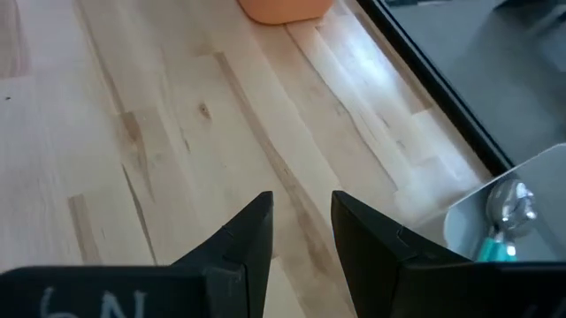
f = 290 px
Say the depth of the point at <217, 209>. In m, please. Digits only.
0.243
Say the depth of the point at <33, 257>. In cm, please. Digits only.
19.9
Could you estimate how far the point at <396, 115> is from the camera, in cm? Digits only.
33.8
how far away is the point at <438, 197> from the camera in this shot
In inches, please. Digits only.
11.8
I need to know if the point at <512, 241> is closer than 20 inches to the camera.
yep
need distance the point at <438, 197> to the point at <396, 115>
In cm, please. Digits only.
10.3
